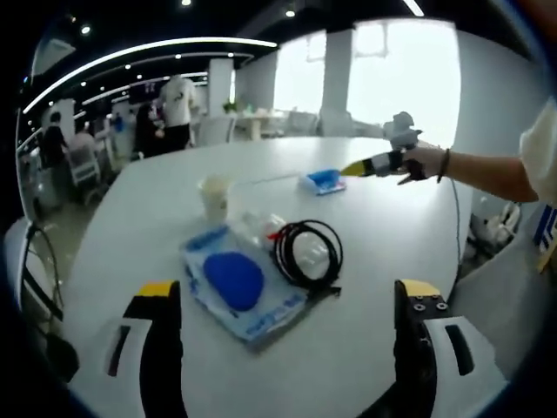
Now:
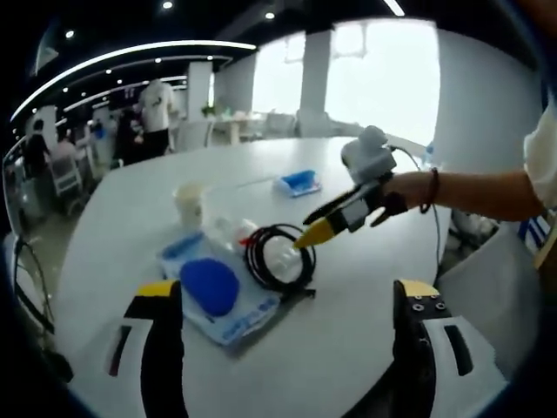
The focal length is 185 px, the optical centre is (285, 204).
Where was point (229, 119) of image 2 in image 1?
[250, 116]
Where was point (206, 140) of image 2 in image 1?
[228, 136]
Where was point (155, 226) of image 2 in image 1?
[177, 218]
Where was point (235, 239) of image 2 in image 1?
[262, 234]
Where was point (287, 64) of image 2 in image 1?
[309, 62]
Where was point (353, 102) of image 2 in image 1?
[375, 102]
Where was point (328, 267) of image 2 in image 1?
[354, 265]
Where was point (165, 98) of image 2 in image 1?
[187, 94]
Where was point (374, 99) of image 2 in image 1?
[396, 100]
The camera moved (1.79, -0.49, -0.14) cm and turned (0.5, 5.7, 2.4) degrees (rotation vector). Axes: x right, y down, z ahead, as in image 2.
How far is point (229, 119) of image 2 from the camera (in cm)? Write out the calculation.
In image 1: (250, 116)
Lens distortion: too large to triangulate
Depth ≈ 304.8 cm
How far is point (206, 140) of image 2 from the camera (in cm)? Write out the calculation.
In image 1: (228, 136)
Lens distortion: too large to triangulate
Depth ≈ 161.9 cm
